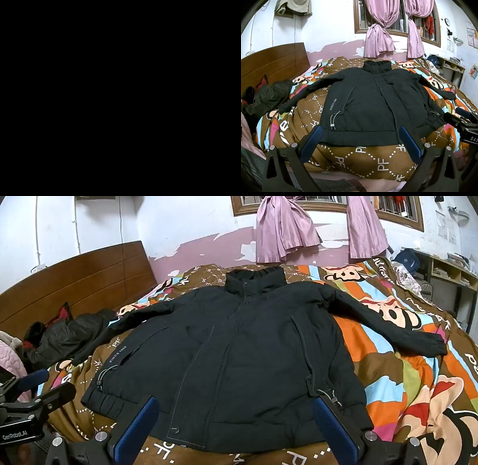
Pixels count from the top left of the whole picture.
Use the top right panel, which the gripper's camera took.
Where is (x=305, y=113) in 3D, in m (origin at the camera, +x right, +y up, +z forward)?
(-0.195, -0.050, 0.285)

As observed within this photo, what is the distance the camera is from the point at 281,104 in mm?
408

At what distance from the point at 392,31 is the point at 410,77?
1177 mm

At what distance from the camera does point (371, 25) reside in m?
1.090

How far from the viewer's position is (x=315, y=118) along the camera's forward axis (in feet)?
0.903

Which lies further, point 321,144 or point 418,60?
point 418,60

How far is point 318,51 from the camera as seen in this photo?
4.102 feet

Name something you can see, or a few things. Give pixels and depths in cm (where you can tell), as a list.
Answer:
- headboard (275, 62)
- black jacket (367, 103): 27.8 cm
- patterned quilt (359, 159): 17.4 cm

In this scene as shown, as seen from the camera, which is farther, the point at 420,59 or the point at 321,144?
the point at 420,59

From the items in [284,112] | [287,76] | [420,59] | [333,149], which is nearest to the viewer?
[333,149]

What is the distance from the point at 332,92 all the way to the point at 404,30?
165.4 cm

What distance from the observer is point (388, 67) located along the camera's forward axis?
0.659 meters

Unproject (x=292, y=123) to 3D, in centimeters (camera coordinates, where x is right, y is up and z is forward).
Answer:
(-23.1, -8.0, 23.9)

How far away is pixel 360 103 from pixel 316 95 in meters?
0.224

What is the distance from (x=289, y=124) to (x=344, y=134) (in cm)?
20.2

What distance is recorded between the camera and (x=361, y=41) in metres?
1.201

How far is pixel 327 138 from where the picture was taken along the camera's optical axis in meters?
0.197

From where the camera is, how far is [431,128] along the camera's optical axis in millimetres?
221
